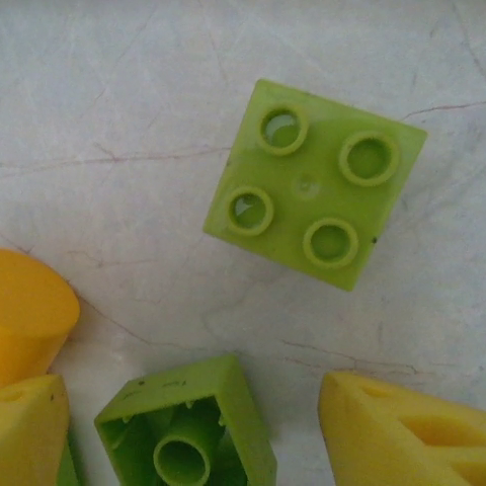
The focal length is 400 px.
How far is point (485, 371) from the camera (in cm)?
8.8
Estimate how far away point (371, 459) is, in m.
0.069
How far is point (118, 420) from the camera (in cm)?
9.3
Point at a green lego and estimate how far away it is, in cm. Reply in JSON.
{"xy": [317, 171], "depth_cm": 7.3}
